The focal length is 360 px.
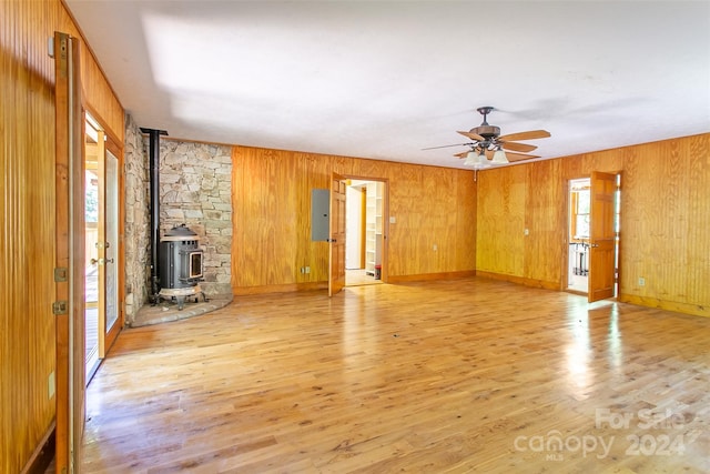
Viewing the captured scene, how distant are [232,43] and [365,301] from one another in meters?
4.15

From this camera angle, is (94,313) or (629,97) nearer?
(629,97)

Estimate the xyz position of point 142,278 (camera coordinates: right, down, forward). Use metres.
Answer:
(-2.88, 0.56, 4.91)

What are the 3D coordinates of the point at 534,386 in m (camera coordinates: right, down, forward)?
(1.40, 1.17, 2.83)

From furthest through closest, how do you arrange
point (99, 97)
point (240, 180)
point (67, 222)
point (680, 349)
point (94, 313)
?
point (240, 180), point (94, 313), point (680, 349), point (99, 97), point (67, 222)

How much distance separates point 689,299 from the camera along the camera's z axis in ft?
17.1

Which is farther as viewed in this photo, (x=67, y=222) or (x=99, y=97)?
(x=99, y=97)

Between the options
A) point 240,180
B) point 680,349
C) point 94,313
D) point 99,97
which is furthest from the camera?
point 240,180

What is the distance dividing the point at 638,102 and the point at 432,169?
4382 mm

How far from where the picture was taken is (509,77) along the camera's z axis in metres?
3.08

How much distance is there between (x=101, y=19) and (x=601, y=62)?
3.55m

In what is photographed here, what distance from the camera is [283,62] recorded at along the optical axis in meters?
2.86

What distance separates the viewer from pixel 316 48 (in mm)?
2607

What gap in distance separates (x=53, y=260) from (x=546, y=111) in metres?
4.56

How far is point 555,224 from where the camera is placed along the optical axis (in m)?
6.93

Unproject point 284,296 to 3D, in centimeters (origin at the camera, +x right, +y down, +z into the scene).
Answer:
(-117, 99, 600)

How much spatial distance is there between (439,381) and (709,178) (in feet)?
16.6

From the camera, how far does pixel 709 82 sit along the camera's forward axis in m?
3.16

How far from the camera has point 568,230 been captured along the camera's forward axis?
677 centimetres

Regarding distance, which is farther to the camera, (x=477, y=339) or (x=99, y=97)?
(x=477, y=339)

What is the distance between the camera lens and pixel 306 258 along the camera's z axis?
262 inches

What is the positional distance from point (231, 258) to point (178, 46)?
392cm

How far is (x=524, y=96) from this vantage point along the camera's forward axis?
3506mm
